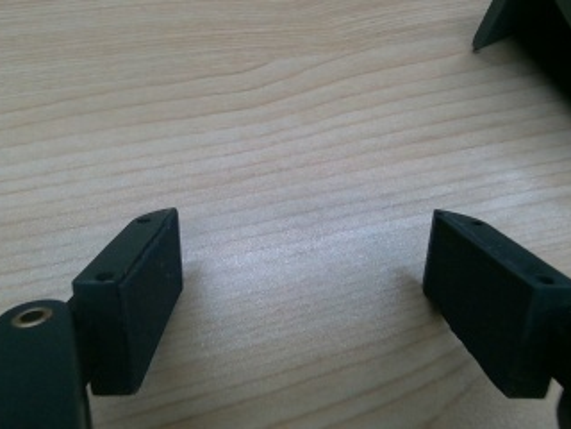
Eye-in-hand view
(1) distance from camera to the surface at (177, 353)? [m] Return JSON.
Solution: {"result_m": 0.098}
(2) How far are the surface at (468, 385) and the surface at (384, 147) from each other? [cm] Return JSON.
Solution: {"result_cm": 7.5}
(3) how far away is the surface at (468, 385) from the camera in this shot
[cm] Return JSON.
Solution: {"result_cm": 9.7}
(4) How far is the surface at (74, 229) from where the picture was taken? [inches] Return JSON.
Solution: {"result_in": 4.5}
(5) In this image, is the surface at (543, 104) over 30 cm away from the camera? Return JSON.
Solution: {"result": false}
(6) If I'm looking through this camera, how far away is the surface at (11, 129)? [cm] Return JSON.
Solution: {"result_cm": 13.0}
